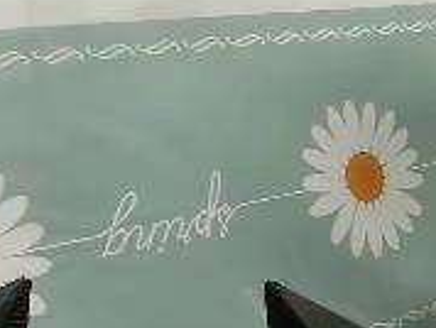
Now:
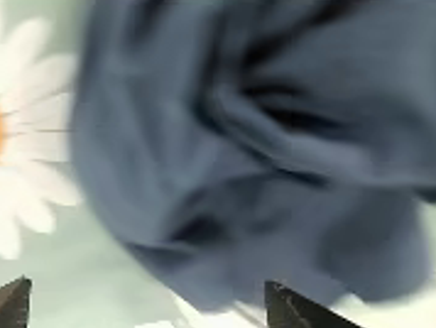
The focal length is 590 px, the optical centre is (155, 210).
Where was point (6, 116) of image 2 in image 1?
out of view
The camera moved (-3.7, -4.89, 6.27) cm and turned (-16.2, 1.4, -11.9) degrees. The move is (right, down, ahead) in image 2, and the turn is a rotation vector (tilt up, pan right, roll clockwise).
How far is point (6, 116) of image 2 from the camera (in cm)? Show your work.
Same point in image 1: out of view, so can't triangulate
Depth by eye ≈ 25.3 cm
